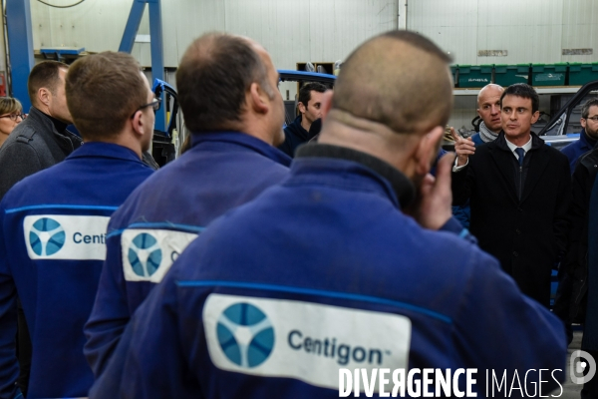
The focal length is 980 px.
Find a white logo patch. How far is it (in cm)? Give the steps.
Location: (302, 339)
Edges: (206, 331), (410, 345)
Size in pixels = √((410 - 206)² + (345 - 331)²) = 204 px
Actual size ≈ 30.5 cm
Depth = focal length × actual size / size in pixels = 980 × 30.5 / 204 = 146.5 cm
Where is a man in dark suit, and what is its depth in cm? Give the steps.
Location: (516, 194)
Edges: (504, 92), (532, 297)
Size in pixels = √((532 - 504)² + (297 - 92)²) = 207 px
Actual size ≈ 83.5 cm
Depth = focal length × actual size / size in pixels = 980 × 83.5 / 207 = 395.3 cm
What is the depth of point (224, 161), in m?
1.93
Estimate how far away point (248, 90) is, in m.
2.00
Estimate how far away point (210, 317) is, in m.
1.50
